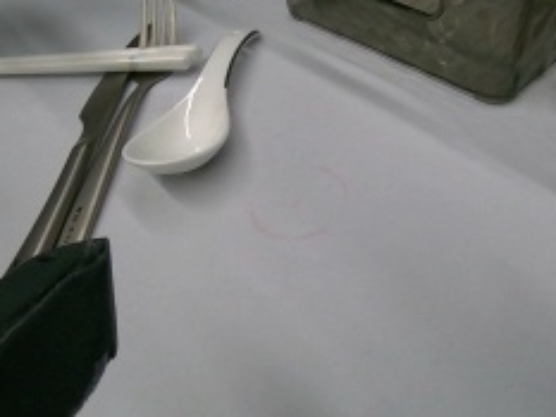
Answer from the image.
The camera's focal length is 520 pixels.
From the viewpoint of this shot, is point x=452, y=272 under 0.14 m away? no
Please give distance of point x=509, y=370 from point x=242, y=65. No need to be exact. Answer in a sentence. The distance separating point x=509, y=370 and point x=242, y=65 is roughly 0.20 m.
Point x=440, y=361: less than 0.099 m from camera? no
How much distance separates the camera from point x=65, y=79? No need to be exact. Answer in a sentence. Point x=65, y=79 is at a depth of 0.31 m.
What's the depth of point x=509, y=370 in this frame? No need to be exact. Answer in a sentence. Point x=509, y=370 lies at roughly 0.15 m from the camera.
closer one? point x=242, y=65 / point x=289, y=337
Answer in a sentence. The nearer to the camera, of point x=242, y=65 and point x=289, y=337, is point x=289, y=337.
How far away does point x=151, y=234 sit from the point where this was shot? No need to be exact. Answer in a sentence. The distance between the lens and point x=151, y=234 is 0.21 m.
